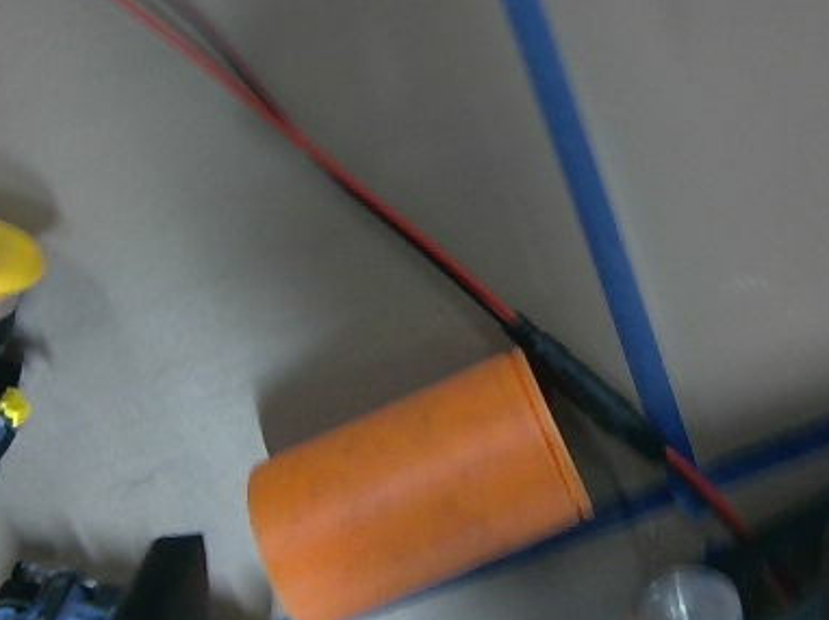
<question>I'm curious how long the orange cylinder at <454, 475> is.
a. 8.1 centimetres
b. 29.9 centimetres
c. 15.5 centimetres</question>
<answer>a</answer>
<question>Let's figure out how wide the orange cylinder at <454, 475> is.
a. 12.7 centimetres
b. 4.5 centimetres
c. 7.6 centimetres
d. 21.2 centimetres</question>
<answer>b</answer>
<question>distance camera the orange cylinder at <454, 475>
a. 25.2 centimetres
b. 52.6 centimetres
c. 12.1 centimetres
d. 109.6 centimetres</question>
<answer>a</answer>
